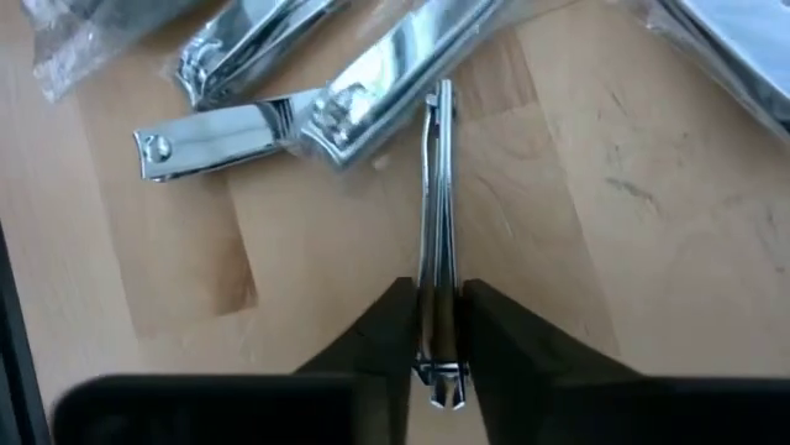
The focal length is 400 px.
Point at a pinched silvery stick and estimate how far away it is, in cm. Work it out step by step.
Location: (435, 223)
Edges: (427, 95), (442, 407)
Apparent span = sqrt((442 - 427)^2 + (407 - 95)^2) = 312 px
Physical span ≈ 7.0 cm
Distance = focal length * physical span / apparent span = 400 * 7.0 / 312 = 9.0 cm
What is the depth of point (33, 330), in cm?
9.9
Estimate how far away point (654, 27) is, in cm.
7.7
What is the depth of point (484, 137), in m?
0.08
